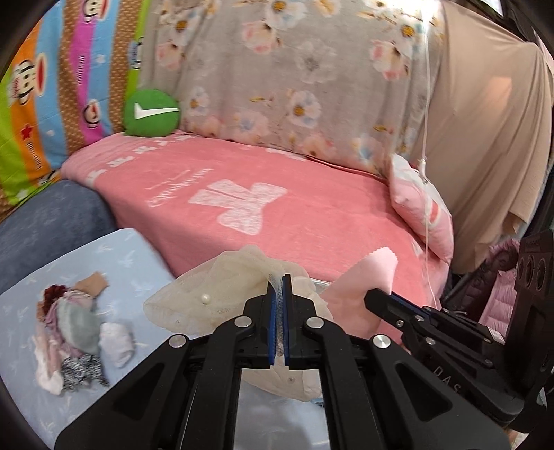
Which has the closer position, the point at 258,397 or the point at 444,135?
the point at 258,397

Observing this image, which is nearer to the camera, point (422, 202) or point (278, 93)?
point (422, 202)

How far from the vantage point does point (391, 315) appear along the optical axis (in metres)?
0.12

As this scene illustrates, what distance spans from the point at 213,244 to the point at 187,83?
0.99 m

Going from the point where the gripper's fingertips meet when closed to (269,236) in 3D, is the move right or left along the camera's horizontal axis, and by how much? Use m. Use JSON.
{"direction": "left", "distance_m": 0.028}

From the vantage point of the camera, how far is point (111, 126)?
2.557 feet

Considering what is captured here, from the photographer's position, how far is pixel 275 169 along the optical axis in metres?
0.81

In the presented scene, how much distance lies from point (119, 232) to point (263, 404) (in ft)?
1.67

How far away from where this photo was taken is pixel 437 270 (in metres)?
0.69

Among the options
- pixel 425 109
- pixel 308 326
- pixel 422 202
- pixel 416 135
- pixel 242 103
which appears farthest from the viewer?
pixel 242 103

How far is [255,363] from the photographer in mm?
65

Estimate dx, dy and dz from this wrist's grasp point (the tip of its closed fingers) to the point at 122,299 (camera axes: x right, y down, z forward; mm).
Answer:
(-303, 106, 173)

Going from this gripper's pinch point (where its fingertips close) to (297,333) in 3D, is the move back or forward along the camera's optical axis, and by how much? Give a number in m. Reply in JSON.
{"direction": "back", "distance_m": 0.054}

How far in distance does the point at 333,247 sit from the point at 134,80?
132.5cm

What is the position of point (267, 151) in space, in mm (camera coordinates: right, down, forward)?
(-68, -360, 976)

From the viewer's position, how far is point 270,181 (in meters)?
0.71

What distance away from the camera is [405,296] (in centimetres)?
41.6

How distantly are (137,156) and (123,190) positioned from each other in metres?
0.28

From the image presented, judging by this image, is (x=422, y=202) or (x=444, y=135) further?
(x=444, y=135)

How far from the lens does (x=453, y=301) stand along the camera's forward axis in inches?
28.93

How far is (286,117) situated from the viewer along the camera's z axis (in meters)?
0.90

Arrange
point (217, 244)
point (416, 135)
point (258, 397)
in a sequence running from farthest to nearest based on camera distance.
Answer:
1. point (416, 135)
2. point (217, 244)
3. point (258, 397)

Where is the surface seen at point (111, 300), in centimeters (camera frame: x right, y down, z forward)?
(-32.6, 14.3, 29.2)

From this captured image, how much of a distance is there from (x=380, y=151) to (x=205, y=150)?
2.582ft

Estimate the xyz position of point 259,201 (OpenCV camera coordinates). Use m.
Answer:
(-0.063, -0.071, 0.601)

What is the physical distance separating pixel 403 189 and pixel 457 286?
67.6 centimetres

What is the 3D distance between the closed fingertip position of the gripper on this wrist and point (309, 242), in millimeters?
379
